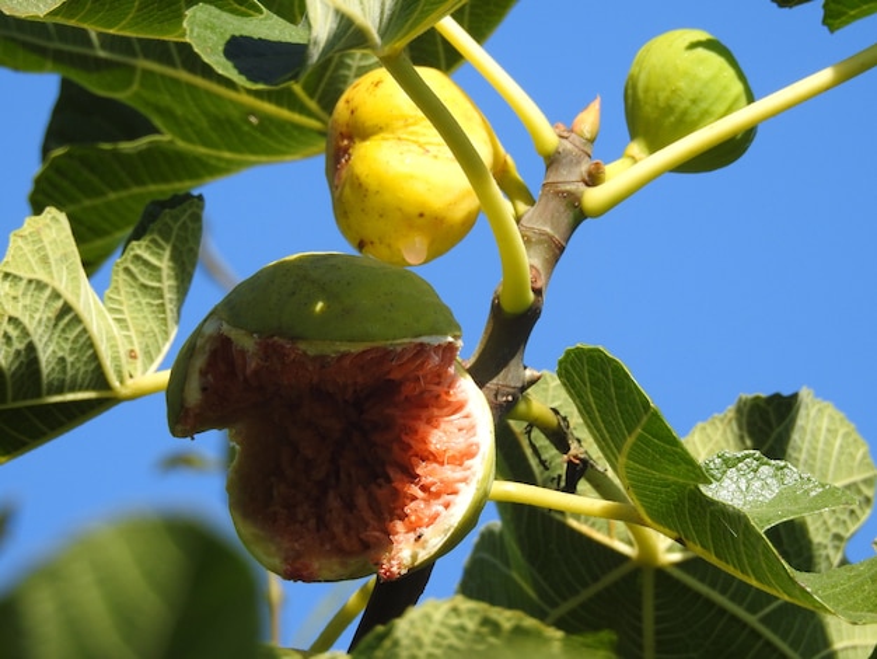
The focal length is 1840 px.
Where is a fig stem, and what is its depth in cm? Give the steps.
Pixel: (479, 184)
Edges: (404, 55), (533, 299)
Size in pixels = sqrt((533 - 404)^2 + (299 - 55)^2) = 276 px
Physical size: about 5.0 cm
Depth = focal length * physical size / size in pixels = 1840 * 5.0 / 276 = 33.3 cm
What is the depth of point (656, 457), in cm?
33.7
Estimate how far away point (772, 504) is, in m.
0.34
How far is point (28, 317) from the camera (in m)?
0.38
